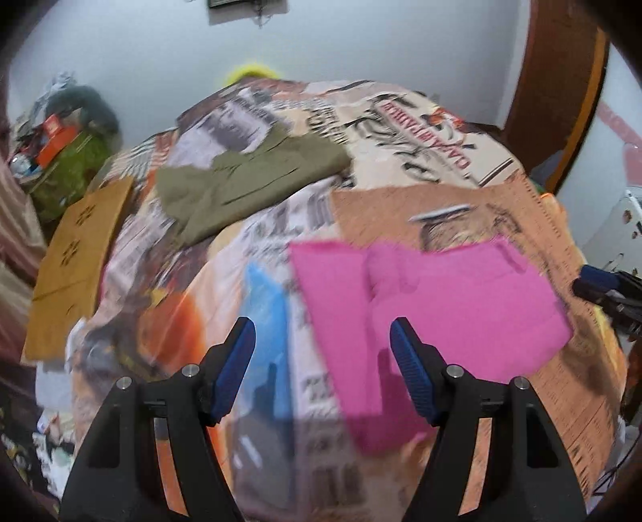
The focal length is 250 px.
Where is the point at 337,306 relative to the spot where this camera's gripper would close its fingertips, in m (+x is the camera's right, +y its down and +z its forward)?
(0.012, 0.002, 0.060)

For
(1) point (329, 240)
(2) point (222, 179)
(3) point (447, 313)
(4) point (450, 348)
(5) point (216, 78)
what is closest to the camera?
(4) point (450, 348)

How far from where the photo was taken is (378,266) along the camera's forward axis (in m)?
0.223

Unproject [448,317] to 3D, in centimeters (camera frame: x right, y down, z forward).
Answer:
(10.6, 4.9, 18.5)

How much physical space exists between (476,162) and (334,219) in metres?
0.328

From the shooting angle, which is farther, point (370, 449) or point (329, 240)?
point (329, 240)

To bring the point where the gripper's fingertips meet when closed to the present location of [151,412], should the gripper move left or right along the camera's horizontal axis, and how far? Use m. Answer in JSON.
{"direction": "left", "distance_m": 0.058}

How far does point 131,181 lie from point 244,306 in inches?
23.67

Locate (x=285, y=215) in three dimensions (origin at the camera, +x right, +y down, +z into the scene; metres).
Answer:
(-0.046, -0.054, 0.301)

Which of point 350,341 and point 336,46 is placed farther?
point 336,46

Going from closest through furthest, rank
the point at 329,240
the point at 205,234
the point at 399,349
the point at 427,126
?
1. the point at 399,349
2. the point at 329,240
3. the point at 205,234
4. the point at 427,126

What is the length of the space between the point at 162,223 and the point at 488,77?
2345 millimetres

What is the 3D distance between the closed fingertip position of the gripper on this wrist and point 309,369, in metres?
0.058

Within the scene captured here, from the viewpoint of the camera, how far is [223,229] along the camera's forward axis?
0.323 m

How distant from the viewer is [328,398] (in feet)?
0.486

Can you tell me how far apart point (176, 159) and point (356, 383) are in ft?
1.840

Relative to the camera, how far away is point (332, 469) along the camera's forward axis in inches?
4.41

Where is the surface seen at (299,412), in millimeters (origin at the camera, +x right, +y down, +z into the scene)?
(-15, 104, 143)

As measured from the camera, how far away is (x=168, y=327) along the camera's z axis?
218 mm

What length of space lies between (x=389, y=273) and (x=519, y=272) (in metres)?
0.169

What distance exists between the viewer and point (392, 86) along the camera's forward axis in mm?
529

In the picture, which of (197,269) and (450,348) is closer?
(450,348)

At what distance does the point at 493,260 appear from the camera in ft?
0.748

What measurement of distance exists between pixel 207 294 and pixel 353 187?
244 millimetres

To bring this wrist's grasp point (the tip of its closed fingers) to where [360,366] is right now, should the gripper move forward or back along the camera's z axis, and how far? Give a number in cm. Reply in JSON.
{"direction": "forward", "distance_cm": 2.5}

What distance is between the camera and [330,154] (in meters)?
0.328

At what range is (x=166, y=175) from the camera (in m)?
0.369
